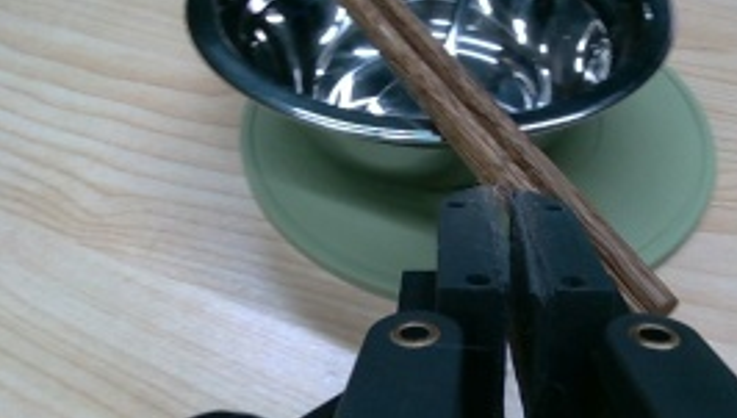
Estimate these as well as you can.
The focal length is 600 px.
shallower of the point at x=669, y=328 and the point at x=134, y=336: point at x=669, y=328
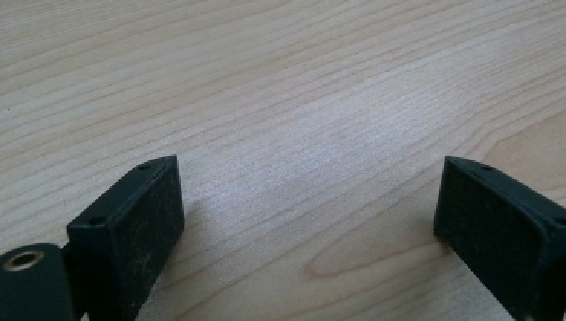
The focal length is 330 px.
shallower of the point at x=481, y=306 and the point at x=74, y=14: point at x=481, y=306
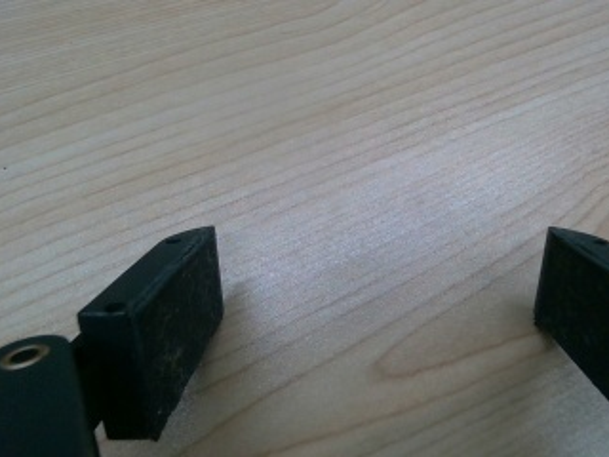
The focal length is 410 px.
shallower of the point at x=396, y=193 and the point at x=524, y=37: point at x=396, y=193
